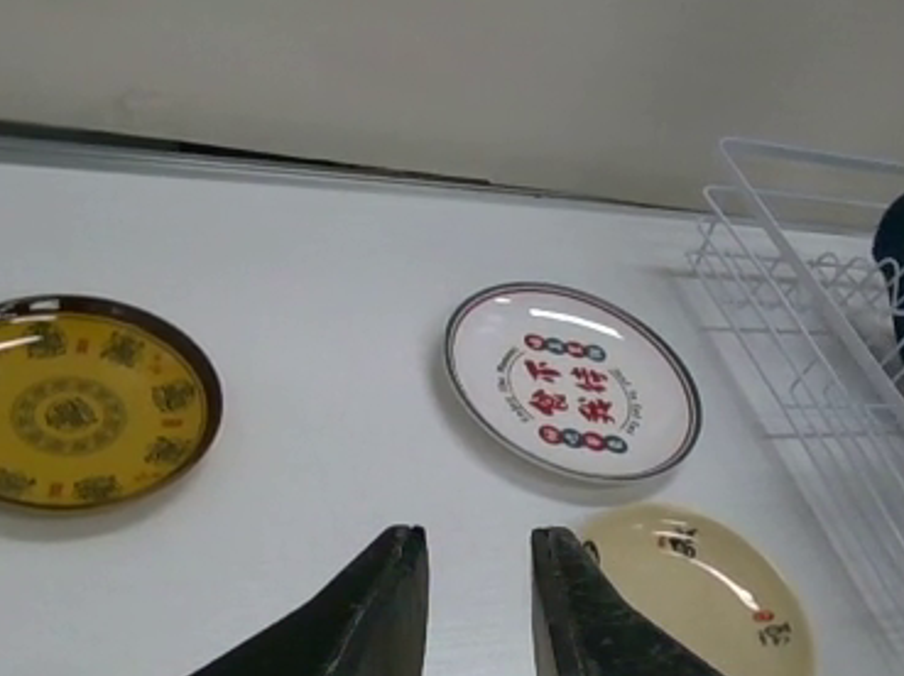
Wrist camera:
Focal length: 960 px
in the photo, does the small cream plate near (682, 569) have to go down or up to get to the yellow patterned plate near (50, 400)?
Up.
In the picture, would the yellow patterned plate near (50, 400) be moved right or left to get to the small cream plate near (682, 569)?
Right.
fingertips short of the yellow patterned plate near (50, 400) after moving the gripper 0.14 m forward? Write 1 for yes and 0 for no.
1
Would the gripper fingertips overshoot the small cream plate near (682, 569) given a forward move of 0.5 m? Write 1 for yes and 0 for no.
1
